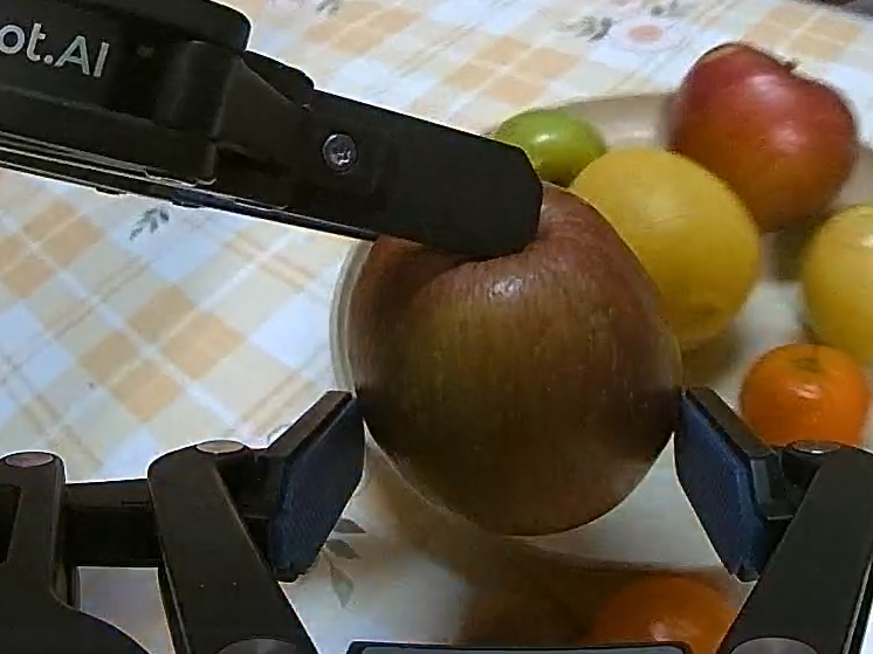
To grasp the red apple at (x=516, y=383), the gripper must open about 49 mm.
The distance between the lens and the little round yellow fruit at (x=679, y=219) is 236 mm.
